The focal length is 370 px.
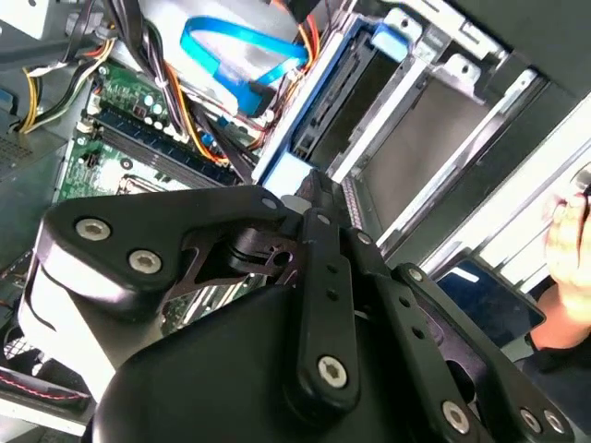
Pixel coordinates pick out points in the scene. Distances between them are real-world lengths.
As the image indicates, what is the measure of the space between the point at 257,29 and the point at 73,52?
140 millimetres

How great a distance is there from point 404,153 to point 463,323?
0.195 m

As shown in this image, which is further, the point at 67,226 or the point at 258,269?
the point at 258,269

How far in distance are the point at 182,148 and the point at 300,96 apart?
175 mm

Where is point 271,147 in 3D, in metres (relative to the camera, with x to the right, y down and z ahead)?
(-0.012, -0.039, 0.202)

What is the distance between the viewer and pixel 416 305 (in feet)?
0.327

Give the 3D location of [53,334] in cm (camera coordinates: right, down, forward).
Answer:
(-5.0, 2.4, 7.4)

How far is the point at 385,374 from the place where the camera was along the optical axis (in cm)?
8.2

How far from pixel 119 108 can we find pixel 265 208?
10.61 inches

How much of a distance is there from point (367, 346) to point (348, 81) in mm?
132

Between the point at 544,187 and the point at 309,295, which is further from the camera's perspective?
the point at 544,187

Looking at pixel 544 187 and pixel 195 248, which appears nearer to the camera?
pixel 195 248

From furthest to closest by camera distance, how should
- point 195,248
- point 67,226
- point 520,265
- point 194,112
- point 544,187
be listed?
point 520,265
point 544,187
point 194,112
point 195,248
point 67,226

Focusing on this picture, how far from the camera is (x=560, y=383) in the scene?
55.8 centimetres

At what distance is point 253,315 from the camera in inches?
3.14

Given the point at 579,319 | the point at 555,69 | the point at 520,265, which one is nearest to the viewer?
the point at 555,69

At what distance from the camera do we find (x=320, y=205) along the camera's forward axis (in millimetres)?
139

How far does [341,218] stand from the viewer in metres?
0.140

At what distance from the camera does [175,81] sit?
0.856 feet

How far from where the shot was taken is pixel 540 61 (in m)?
0.150

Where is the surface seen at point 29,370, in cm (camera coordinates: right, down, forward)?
(-22.6, 12.9, 30.8)

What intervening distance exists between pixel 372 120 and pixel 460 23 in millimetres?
55

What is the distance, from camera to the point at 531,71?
0.158 meters
